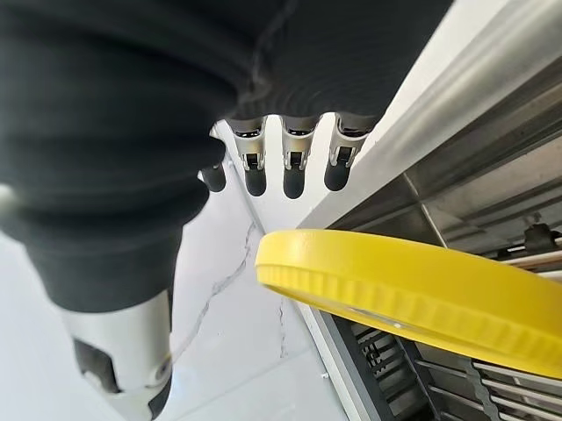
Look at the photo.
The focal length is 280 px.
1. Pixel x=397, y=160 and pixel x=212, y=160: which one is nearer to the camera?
pixel x=212, y=160
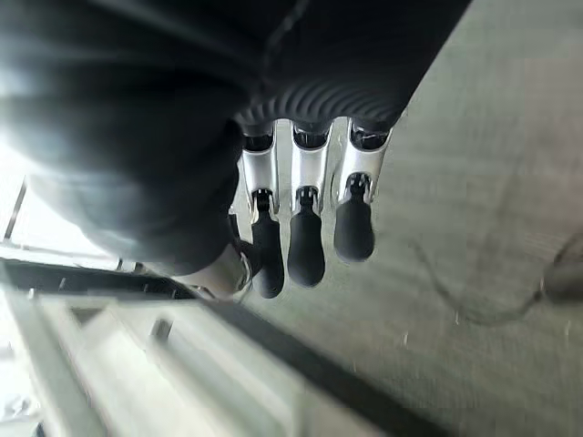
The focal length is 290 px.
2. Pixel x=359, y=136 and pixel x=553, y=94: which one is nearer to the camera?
pixel x=359, y=136
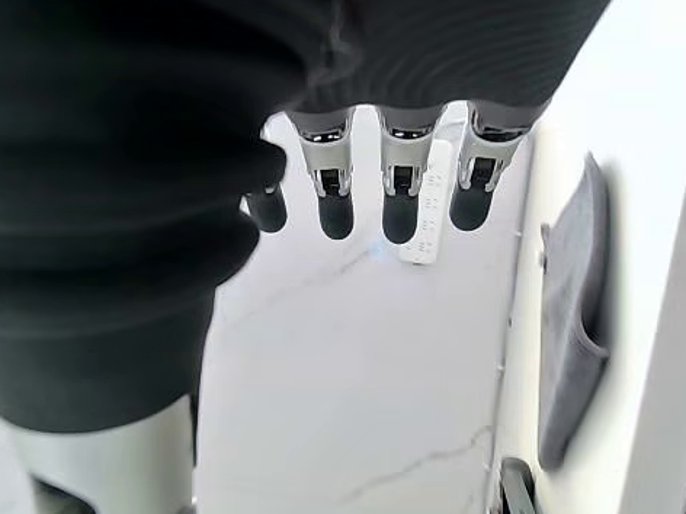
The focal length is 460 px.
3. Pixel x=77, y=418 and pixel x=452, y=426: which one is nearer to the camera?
pixel x=77, y=418
